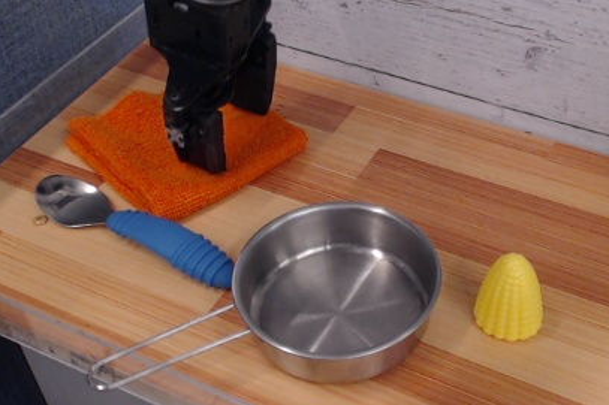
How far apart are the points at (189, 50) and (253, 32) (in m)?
0.04
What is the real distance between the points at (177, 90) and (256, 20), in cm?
6.9
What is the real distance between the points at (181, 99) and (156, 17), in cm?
4.8
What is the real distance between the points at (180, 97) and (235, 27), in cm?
4.7
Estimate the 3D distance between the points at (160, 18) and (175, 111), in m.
0.05
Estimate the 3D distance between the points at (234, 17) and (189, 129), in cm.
6.2
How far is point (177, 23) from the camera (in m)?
0.47
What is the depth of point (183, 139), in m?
0.47
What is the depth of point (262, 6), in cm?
50.8
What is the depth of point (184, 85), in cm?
46.4
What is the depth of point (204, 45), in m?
0.47
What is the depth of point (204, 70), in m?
0.47
